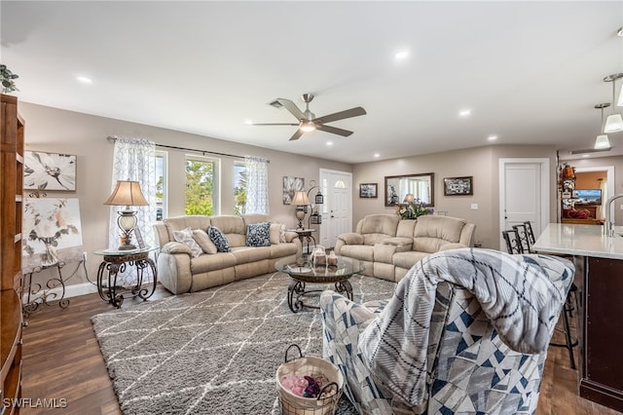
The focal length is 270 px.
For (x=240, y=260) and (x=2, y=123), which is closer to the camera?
(x=2, y=123)

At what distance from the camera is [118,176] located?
387cm

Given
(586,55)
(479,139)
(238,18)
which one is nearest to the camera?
(238,18)

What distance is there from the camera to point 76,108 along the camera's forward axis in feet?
11.5

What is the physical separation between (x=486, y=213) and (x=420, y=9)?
17.0 ft

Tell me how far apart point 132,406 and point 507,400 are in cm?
194

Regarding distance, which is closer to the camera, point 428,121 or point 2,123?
point 2,123

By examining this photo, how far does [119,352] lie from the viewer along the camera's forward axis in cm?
215

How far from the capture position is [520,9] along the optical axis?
1729 millimetres

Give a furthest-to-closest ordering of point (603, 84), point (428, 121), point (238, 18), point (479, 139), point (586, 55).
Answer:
point (479, 139)
point (428, 121)
point (603, 84)
point (586, 55)
point (238, 18)

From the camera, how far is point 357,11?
1.76m

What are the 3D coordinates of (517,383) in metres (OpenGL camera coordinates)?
(0.80, -0.68, -1.04)

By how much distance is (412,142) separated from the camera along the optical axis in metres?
5.46

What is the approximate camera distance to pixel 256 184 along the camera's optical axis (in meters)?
5.57

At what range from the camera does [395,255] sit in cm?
411

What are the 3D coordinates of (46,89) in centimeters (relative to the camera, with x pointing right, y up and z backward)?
(-291, 130, -293)

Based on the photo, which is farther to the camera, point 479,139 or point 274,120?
point 479,139

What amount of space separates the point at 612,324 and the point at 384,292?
218cm

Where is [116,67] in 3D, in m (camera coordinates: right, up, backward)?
(-1.82, 1.30, -2.50)

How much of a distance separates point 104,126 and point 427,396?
483 cm

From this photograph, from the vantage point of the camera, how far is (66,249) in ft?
10.9

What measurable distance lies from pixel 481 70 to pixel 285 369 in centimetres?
300

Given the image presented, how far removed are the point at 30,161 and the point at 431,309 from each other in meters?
4.57
